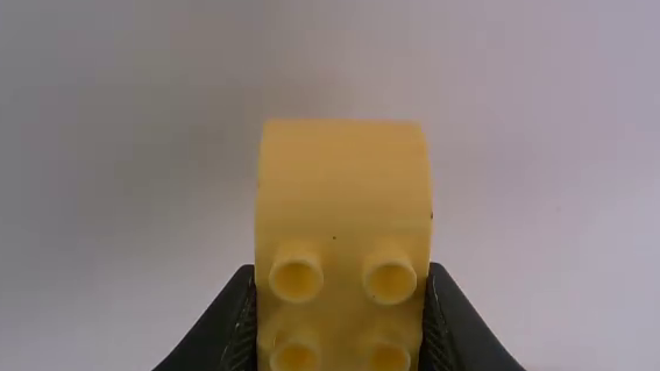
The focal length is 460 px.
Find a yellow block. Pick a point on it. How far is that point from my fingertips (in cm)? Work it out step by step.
Where the fingertips would meet: pixel (331, 292), depth ≈ 9.5 cm
Yellow block: pixel (343, 219), depth ≈ 8.3 cm
Ahead = object depth - fingertip depth = 8.3 - 9.5 = -1.2 cm
Right of the fingertips ≈ 0.2 cm
Down from the fingertips ≈ -1.8 cm
Total distance = sqrt(ahead^2 + right^2 + down^2) = sqrt((-1.2)^2 + 0.2^2 + (-1.8)^2) = 2.2 cm
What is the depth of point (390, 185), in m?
0.09
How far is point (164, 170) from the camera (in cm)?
12.3
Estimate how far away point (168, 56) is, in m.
0.12
